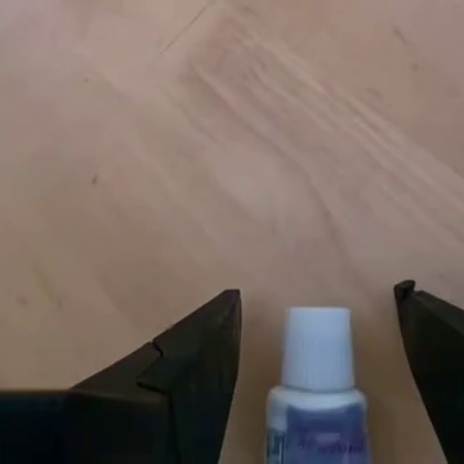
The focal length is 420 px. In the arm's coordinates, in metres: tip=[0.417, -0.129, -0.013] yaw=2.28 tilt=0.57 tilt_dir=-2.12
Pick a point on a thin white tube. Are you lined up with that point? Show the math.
Thin white tube: pixel (315, 374)
Where the gripper would land: (318, 305)
Error right in the picture ≈ 0.001 m
Error up in the picture ≈ -0.014 m
Picture right, in the arm's axes = (cos(yaw), sin(yaw)) = (cos(2.28), sin(2.28)) = (-0.651, 0.759)
Picture up, in the arm's axes = (-sin(yaw), cos(yaw)) = (-0.759, -0.651)
Move = error right × picture right + error up × picture up = 0.001 × (-0.651, 0.759) + (-0.014) × (-0.759, -0.651) = (0.010, 0.010) m
Target = tip + move = (0.417, -0.129) + (0.010, 0.010) = (0.427, -0.119) m
Distance to move = √(0.010² + 0.010²) = 0.014 m
Lined up (within 0.02 m)? 0.014 < 0.02, so yes
